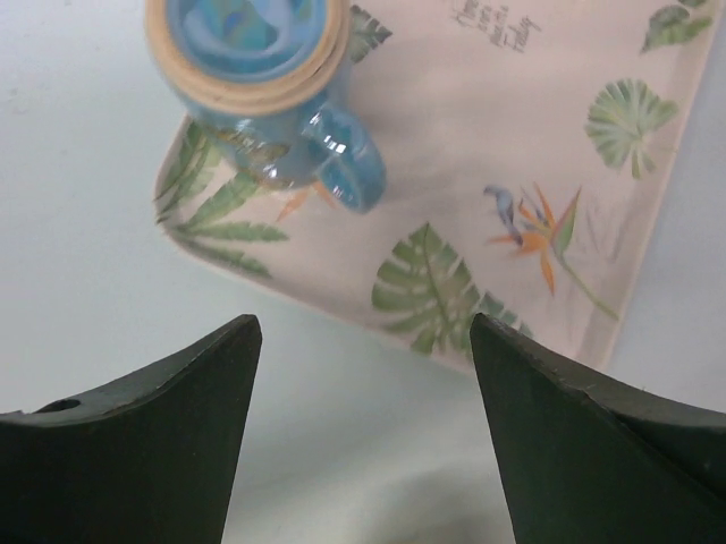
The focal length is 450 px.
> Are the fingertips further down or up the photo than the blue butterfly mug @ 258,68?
Down
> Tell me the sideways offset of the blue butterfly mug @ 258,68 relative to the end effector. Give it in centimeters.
Left 4.2 centimeters
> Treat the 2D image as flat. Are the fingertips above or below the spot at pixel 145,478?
Above
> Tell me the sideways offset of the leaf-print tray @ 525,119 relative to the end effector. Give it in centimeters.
Right 11.0 centimeters
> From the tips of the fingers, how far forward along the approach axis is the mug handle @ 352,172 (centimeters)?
Around 8.3 centimeters
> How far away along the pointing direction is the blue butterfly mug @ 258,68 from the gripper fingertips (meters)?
Around 0.093 meters
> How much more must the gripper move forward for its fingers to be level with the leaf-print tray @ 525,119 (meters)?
Around 0.194 meters
